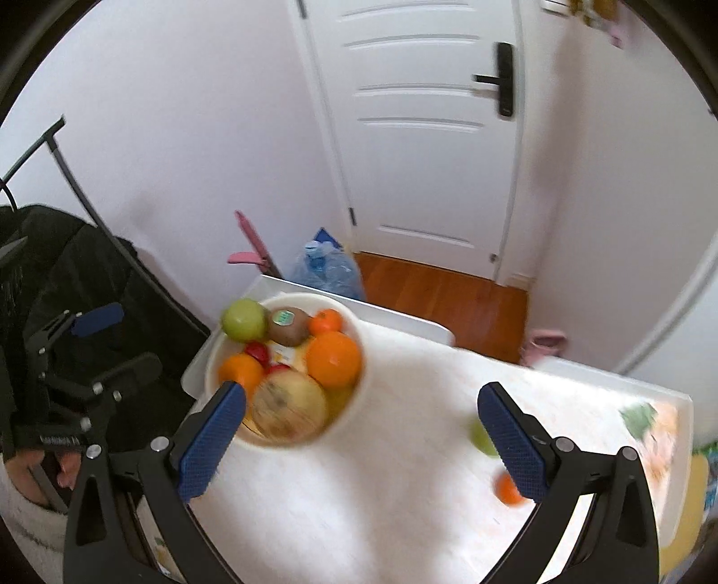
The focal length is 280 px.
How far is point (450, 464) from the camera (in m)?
0.22
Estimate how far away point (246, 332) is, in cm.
29.1
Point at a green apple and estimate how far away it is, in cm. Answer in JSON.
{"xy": [245, 319], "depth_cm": 29.0}
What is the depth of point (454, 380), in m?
0.27
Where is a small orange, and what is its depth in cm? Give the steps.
Position in the image: (332, 353)
Opposite edges: (333, 331), (333, 389)
Size in pixels = 389 - 331 = 58 px
Actual size: about 5.7 cm
Depth = focal length * actual size / size in pixels = 280 * 5.7 / 58 = 27.5 cm
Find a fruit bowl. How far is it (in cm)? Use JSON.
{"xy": [225, 347], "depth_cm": 31.6}
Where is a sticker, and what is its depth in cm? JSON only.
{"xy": [282, 317], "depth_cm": 30.9}
